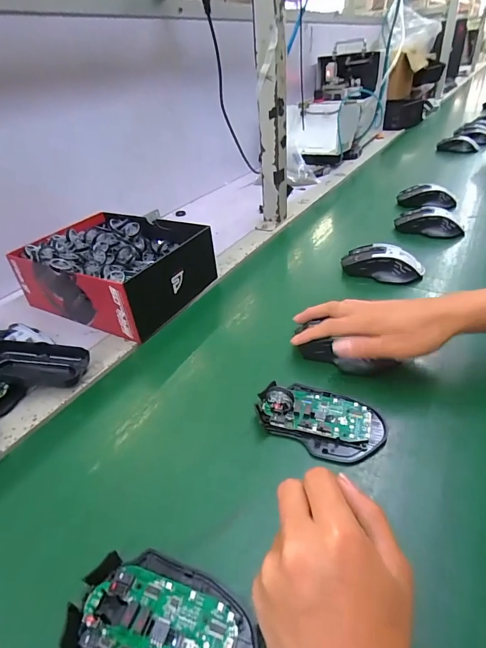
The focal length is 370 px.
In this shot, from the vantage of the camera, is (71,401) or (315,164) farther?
(315,164)

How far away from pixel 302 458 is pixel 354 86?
122.8 centimetres

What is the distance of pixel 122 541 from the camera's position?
327 millimetres

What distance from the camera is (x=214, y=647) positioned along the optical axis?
0.743 feet

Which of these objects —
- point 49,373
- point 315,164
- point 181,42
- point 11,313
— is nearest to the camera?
point 49,373

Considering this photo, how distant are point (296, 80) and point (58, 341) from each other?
41.78 inches

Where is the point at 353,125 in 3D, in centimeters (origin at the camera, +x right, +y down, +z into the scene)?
(34.7, -62.4, 113.7)

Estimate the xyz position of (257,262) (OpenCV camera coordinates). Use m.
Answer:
(0.025, -0.107, 0.640)

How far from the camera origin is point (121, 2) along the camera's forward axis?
63.5 centimetres

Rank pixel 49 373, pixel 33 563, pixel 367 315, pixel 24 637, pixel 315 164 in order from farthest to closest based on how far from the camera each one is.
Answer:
pixel 315 164
pixel 49 373
pixel 367 315
pixel 33 563
pixel 24 637

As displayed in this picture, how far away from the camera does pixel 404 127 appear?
145.4 cm

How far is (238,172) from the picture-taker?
1012 millimetres

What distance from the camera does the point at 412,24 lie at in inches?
63.07

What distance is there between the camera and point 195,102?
81.1 cm

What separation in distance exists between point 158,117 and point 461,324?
75.1 cm

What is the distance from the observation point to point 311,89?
1.27 metres

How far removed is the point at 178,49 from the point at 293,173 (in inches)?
16.07

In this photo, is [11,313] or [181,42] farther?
[181,42]

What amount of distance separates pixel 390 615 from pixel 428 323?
244 mm

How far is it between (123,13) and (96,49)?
96mm

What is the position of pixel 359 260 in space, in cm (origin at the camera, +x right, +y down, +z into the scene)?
(17.4, -9.6, 55.5)

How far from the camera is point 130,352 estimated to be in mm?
463

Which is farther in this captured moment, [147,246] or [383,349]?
[147,246]
